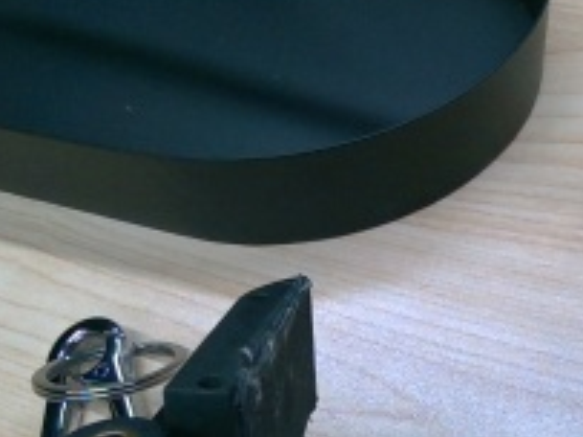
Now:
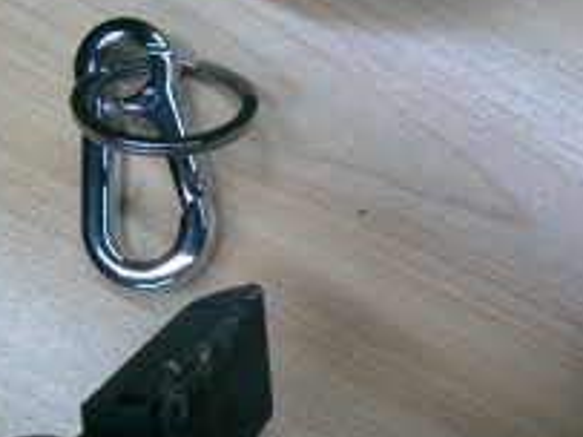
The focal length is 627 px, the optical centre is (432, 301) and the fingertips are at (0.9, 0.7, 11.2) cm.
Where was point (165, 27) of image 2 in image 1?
[123, 323]
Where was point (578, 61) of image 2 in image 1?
[454, 288]
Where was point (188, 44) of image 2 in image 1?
[141, 332]
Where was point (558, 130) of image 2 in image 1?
[447, 340]
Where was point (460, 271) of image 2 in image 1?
out of view
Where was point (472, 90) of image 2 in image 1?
[370, 324]
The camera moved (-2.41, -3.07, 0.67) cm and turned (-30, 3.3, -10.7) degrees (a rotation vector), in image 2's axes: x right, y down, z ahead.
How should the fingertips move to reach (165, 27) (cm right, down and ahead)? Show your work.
Same point in image 1: (123, 323)
Lens distortion: small
Corrected for the turn = (123, 323) rotated by (30, -3.3, 10.7) degrees = (57, -115)
Shift in y = -115 - 27 = -142 px
Pixels from centre = -115 - 301 = -416 px
Depth = (focal length * move down - pixels from centre * move ahead) / shift = (627 * (-3.07) - (-416) * 0.67) / (-142) = (-1924.89 - (-278.72)) / (-142) = -1646.17 / (-142) = 11.6 cm
Right of the camera = (x - centre x) * depth / focal length = (165 - 432) * 11.6 / 627 = -4.9 cm
Down from the camera = (y - centre y) * depth / focal length = (27 - 301) * 11.6 / 627 = -5.1 cm
Offset = (right, down, depth) - fingertips = (-4.9, -5.1, 11.6) - (0.9, 0.7, 11.2) = (-5.8, -5.8, 0.4) cm
Would the fingertips close on that exact spot? no
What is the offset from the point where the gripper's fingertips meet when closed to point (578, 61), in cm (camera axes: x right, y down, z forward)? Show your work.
Same point in image 1: (454, 288)
Lens distortion: small
Corrected for the turn = (454, 288) rotated by (30, -3.3, 10.7) degrees = (455, -74)
Shift in y = -74 - 61 = -135 px
Pixels from centre = -74 - 301 = -375 px
Depth = (focal length * move down - pixels from centre * move ahead) / shift = (627 * (-3.07) - (-375) * 0.67) / (-135) = (-1924.89 - (-251.25)) / (-135) = -1673.64 / (-135) = 12.4 cm
Right of the camera = (x - centre x) * depth / focal length = (578 - 432) * 12.4 / 627 = 2.9 cm
Down from the camera = (y - centre y) * depth / focal length = (61 - 301) * 12.4 / 627 = -4.7 cm
Offset = (right, down, depth) - fingertips = (2.9, -4.7, 12.4) - (0.9, 0.7, 11.2) = (2.0, -5.4, 1.2) cm
Would the fingertips close on that exact spot? no
